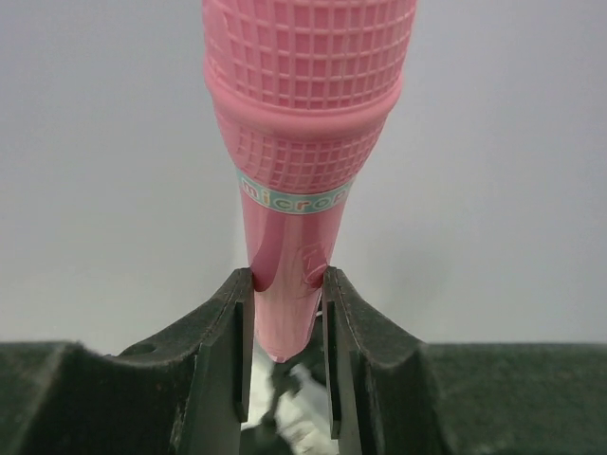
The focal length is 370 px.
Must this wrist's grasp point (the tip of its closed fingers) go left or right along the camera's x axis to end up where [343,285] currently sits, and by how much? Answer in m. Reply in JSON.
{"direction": "right", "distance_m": 0.018}

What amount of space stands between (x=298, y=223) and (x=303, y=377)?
0.279 metres

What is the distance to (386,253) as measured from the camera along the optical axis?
1.322 feet

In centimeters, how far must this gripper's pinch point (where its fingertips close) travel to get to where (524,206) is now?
23.4

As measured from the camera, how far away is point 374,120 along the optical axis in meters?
0.075

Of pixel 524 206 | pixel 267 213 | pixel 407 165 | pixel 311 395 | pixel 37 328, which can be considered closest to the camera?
pixel 267 213

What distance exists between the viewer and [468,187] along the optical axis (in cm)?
31.7

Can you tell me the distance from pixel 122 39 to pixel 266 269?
0.313 meters

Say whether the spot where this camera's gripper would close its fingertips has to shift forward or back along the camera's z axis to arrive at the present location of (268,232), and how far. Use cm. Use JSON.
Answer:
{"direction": "back", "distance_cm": 4.2}

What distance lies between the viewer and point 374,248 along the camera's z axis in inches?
16.22

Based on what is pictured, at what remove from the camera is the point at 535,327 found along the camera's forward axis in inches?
12.65

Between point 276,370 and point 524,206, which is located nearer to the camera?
point 524,206

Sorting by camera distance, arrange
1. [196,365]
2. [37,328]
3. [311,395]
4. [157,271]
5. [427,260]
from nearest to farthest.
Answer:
[196,365]
[427,260]
[37,328]
[157,271]
[311,395]

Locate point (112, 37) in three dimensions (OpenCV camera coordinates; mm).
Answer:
(-170, -168, 323)

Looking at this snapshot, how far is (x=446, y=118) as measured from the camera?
1.013ft

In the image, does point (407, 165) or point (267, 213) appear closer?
point (267, 213)

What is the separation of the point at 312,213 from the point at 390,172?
0.922ft

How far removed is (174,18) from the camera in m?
0.353

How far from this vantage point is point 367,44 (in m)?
0.062

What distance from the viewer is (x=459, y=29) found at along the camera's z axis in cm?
28.0

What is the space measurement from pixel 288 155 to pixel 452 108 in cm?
27.0

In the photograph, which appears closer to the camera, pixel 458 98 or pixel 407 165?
pixel 458 98

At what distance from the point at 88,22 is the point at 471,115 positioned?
1.056ft

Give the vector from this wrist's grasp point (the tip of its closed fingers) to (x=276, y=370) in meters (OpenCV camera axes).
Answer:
(-0.022, 0.112, 0.200)

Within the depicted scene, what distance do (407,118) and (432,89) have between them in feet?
0.108

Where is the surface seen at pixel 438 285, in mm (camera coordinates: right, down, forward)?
(133, 57, 373)

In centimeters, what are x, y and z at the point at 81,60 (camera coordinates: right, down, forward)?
(-19.2, -14.4, 31.4)
